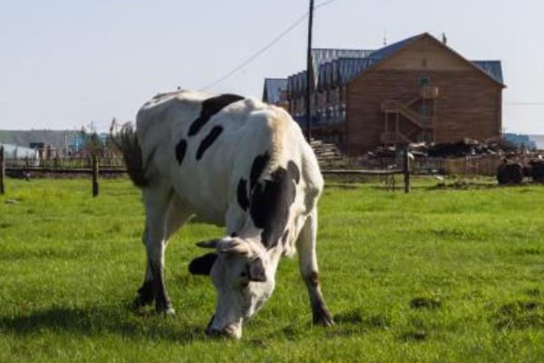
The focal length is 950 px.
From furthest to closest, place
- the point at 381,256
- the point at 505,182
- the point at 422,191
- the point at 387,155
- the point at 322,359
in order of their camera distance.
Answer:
the point at 387,155
the point at 505,182
the point at 422,191
the point at 381,256
the point at 322,359

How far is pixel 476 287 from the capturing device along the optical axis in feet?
32.7

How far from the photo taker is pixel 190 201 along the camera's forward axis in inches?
361

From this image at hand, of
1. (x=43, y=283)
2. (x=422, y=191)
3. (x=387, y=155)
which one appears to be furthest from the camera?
(x=387, y=155)

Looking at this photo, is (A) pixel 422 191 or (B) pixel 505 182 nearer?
(A) pixel 422 191

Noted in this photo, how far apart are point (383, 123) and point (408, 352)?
65.1 metres

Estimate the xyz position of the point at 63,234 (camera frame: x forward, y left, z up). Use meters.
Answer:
(15.79, 3.49, -0.89)

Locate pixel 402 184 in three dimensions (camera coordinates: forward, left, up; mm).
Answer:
(38250, -5262, -128)

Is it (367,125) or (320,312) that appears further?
(367,125)

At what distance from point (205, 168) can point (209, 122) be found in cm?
61

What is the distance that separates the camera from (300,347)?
6.88 metres

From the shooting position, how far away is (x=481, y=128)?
7281cm

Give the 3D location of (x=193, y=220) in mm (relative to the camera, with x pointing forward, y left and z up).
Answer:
(17000, 1410, -709)

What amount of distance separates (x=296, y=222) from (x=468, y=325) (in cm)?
165

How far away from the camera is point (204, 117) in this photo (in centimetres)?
944

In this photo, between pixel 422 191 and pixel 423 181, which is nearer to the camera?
pixel 422 191

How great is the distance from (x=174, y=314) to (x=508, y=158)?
44.5 meters

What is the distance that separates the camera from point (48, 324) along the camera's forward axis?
8.08m

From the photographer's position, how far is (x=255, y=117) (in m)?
8.53

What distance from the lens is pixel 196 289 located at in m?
9.91

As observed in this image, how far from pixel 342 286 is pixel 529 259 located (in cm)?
365

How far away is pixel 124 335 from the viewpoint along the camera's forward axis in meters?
7.57

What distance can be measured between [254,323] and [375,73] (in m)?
64.9
